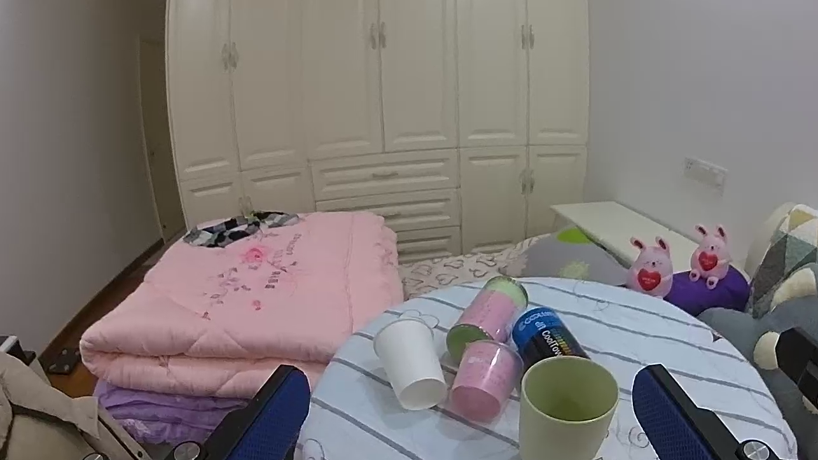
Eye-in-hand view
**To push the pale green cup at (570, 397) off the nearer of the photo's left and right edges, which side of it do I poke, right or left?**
Left

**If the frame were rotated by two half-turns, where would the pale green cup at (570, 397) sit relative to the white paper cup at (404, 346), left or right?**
Right

